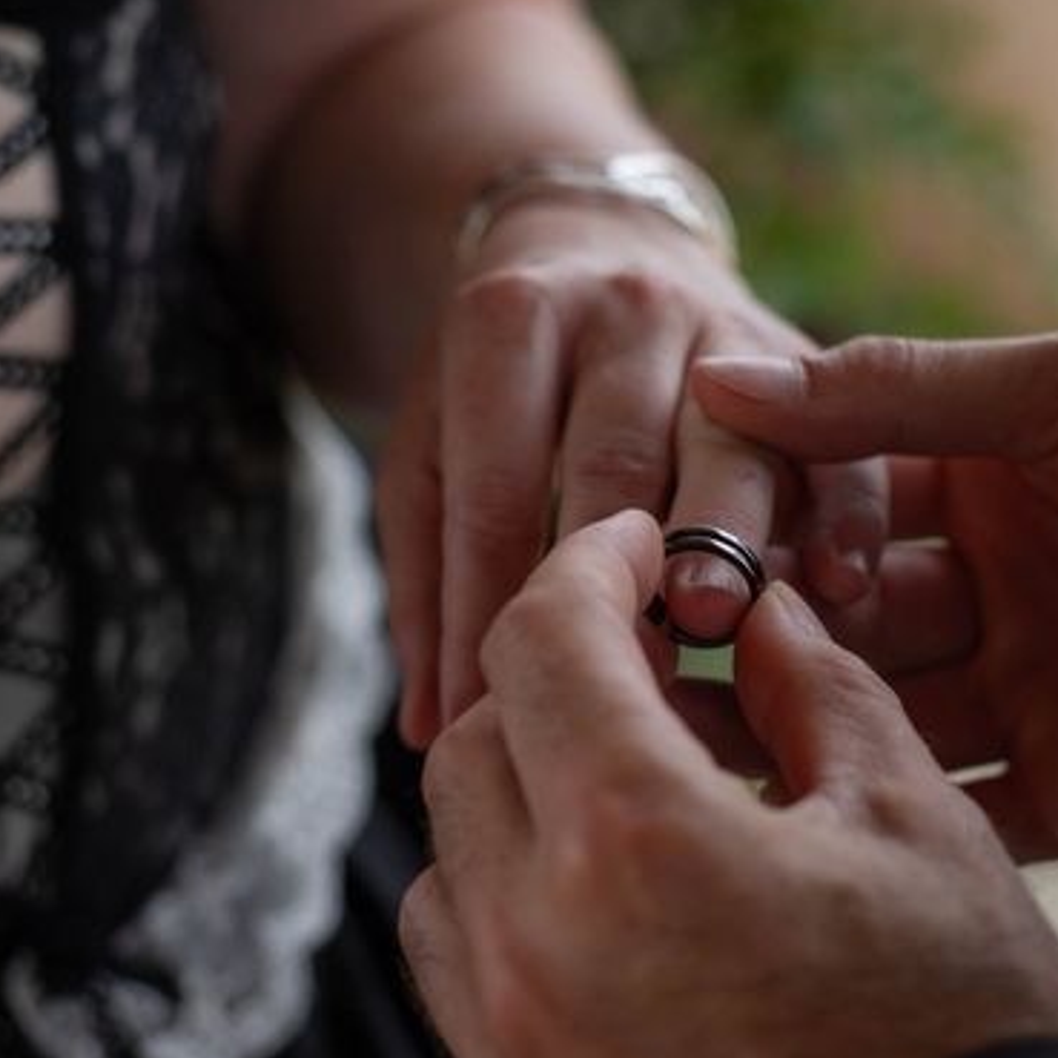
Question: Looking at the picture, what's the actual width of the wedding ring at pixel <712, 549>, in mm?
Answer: 23

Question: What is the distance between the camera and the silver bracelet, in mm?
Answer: 625

